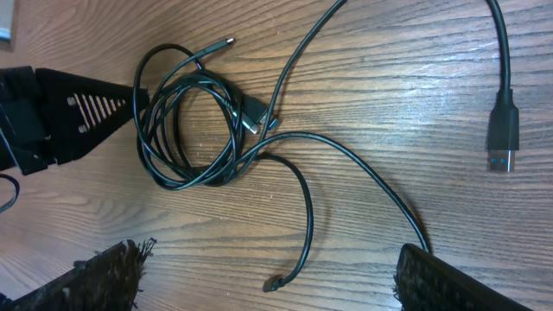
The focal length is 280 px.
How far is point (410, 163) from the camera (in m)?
0.202
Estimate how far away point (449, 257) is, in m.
0.195
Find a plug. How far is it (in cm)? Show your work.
Location: (502, 130)
Opposite edges: (503, 90), (503, 172)
Size in the image = 172 − 90 = 82 px
True size ≈ 5.1 cm
Depth = focal length × true size / size in the image = 280 × 5.1 / 82 = 17.4 cm
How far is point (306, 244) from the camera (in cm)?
23.7
